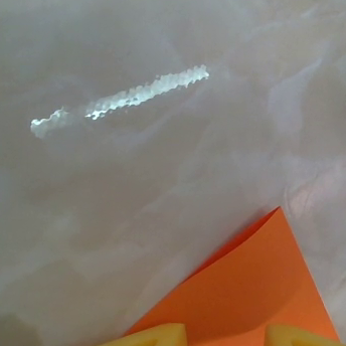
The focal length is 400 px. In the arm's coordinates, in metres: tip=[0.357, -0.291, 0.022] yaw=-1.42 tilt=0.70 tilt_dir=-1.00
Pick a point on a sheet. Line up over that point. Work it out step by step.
Sheet: pixel (258, 275)
Spot straight below the gripper: (211, 332)
Offset right in the image ≈ 0.014 m
Offset up in the image ≈ 0.012 m
Image right, in the arm's axes = (cos(yaw), sin(yaw)) = (cos(-1.42), sin(-1.42)) = (0.150, -0.989)
Image up, in the arm's axes = (-sin(yaw), cos(yaw)) = (0.989, 0.150)
Move = offset right × image right + offset up × image up = 0.014 × (0.150, -0.989) + 0.012 × (0.989, 0.150) = (0.014, -0.012) m
Target = tip + move = (0.357, -0.291) + (0.014, -0.012) = (0.371, -0.303) m
Length of the move = √(0.014² + (-0.012)²) = 0.018 m
Lined up already (within 0.02 m)? 0.018 < 0.02, so yes
